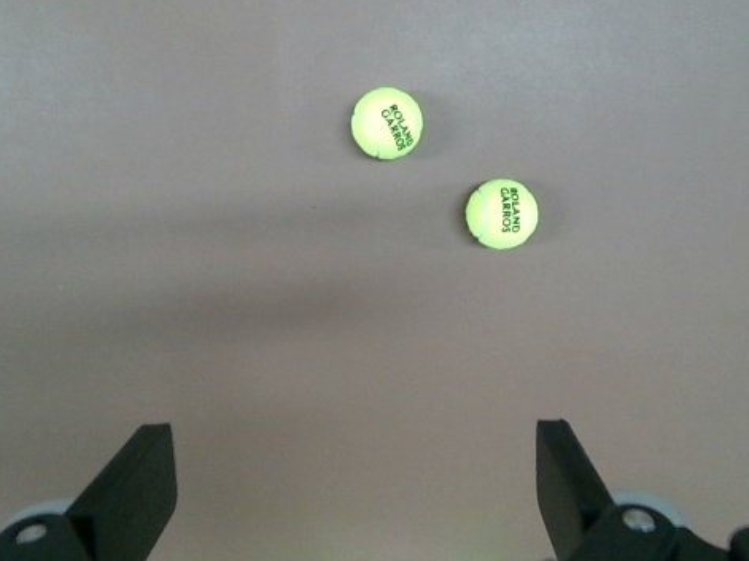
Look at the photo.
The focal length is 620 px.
distance from fingertips to the tennis ball @ (387, 123)? Answer: 43.1 cm
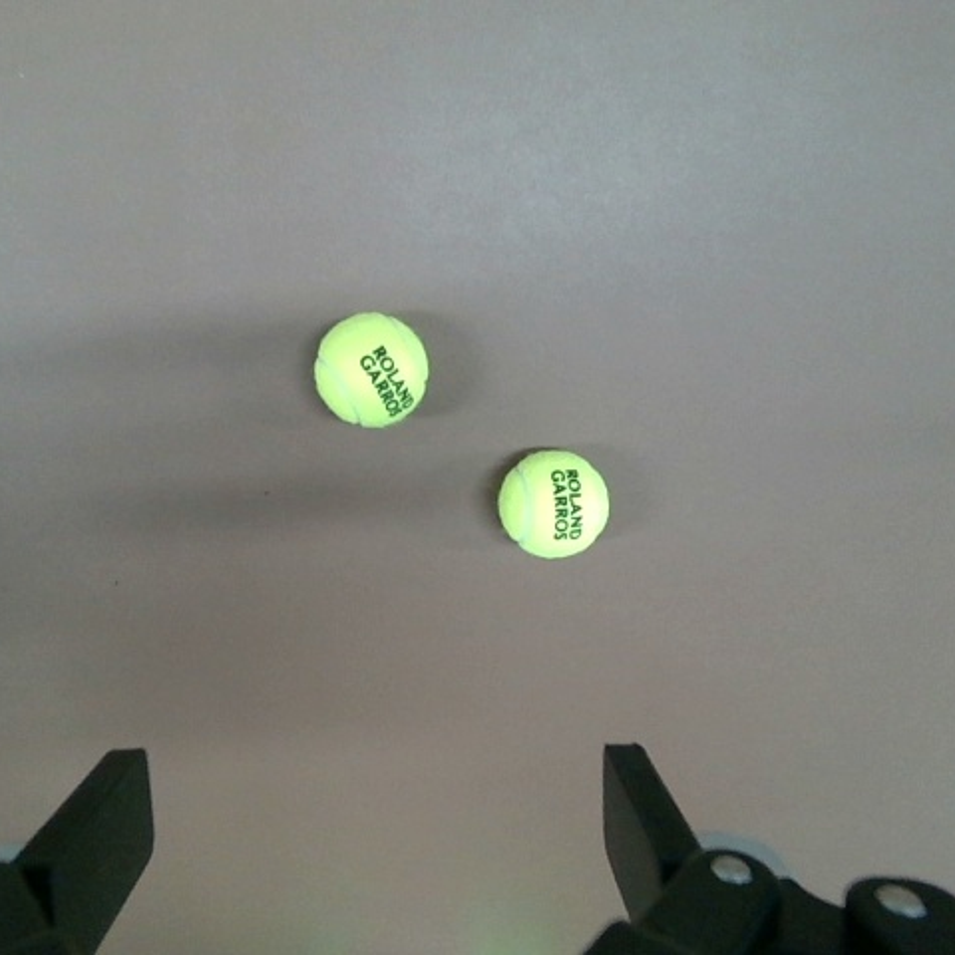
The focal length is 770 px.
distance from fingertips to the tennis ball @ (373, 363)? Answer: 30.8 cm
